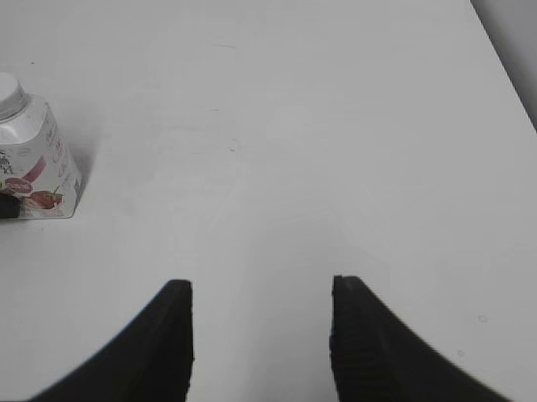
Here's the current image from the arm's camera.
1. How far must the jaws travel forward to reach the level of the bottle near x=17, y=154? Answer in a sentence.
Measured along the approach axis, the fingertips are short of the bottle near x=17, y=154 by 244 millimetres.
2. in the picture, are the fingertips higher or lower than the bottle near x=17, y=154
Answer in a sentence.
The fingertips are lower in the picture.
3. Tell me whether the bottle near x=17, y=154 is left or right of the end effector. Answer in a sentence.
The bottle near x=17, y=154 lies to the gripper's left.
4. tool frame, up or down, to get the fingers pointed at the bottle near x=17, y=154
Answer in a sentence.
To aim directly at the bottle near x=17, y=154, the end effector must shift, in its own frame, down.
